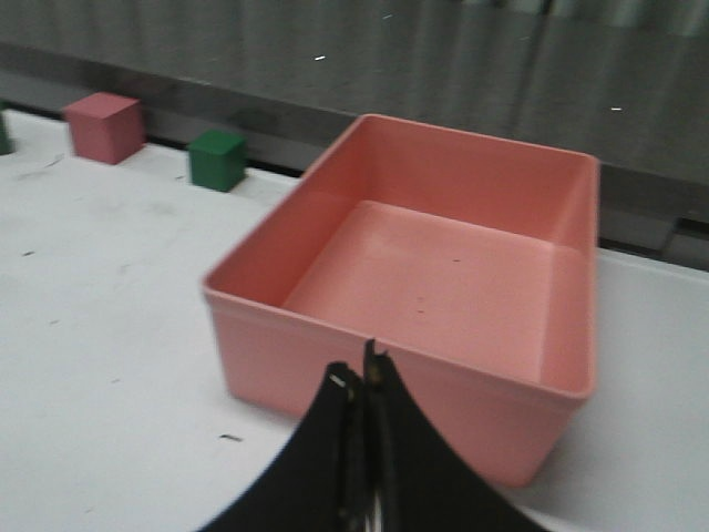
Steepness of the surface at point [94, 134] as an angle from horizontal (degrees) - 89°
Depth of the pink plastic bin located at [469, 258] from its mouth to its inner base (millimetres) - 99 mm
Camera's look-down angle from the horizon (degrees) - 38°
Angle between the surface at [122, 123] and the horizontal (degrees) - 88°
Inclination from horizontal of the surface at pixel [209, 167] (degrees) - 90°
